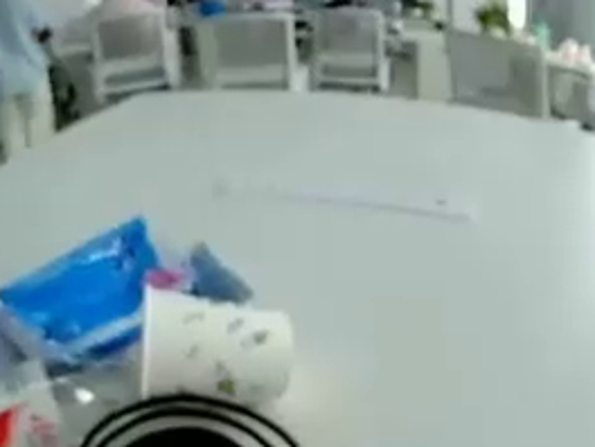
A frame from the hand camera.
Query: Work out whether point (x=228, y=118) or point (x=86, y=278) is the more distant one.
Result: Point (x=228, y=118)
Query: how far is it point (x=127, y=398) to point (x=86, y=278)
Result: About 4.5 in
Query: How far back from the lens is point (x=370, y=165)?
Result: About 24.9 in
Query: What's the camera depth reading for point (x=584, y=276)?
Result: About 16.0 in
Query: I'm wondering how far point (x=294, y=314) is from point (x=370, y=165).
Result: About 13.2 in
Query: Tell me the distance from the viewpoint to point (x=152, y=353).
Result: About 8.7 in
Query: Please compare point (x=127, y=398) and point (x=294, y=314) and say which is nearer to the camera.
Result: Point (x=127, y=398)
Query: Compute the norm of the vector from point (x=152, y=353) to point (x=584, y=276).
Result: About 15.8 in
